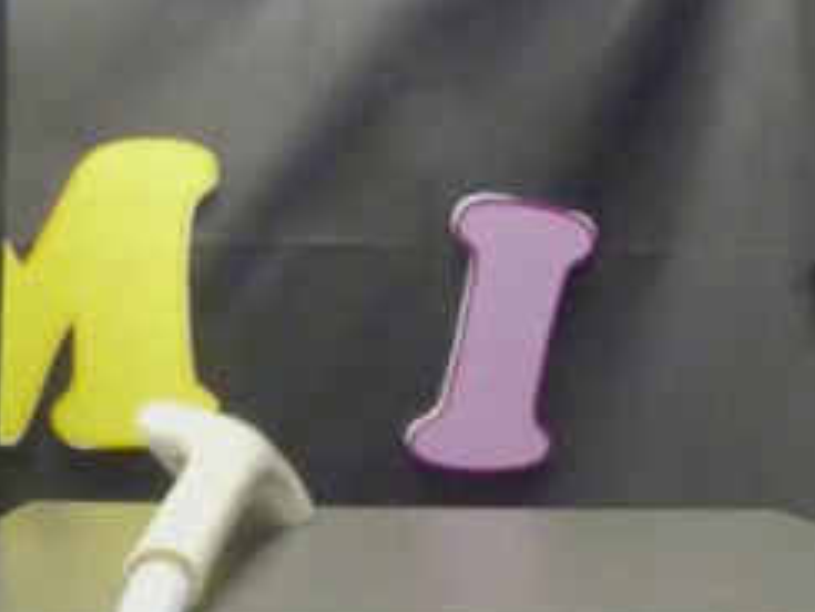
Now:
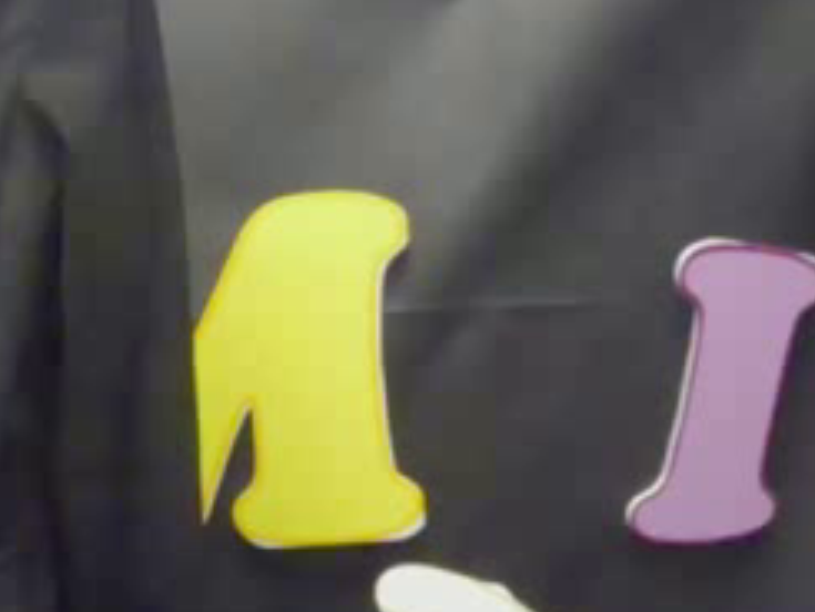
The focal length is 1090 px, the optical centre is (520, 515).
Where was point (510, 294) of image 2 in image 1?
[307, 233]
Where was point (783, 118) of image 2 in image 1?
[564, 95]
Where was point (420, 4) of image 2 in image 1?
out of view
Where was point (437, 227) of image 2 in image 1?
[244, 174]
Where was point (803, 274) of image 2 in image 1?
[573, 230]
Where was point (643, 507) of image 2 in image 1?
[422, 430]
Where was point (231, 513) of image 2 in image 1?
[49, 416]
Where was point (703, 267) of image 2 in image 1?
[478, 218]
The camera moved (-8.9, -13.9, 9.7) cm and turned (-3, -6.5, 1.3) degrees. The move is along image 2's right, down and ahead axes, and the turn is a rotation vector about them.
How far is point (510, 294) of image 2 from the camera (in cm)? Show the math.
Same point in image 1: (307, 233)
Lens distortion: too large to triangulate
Depth ≈ 87.8 cm
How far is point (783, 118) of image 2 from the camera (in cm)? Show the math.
Same point in image 1: (564, 95)
Lens distortion: too large to triangulate
Depth ≈ 87.0 cm
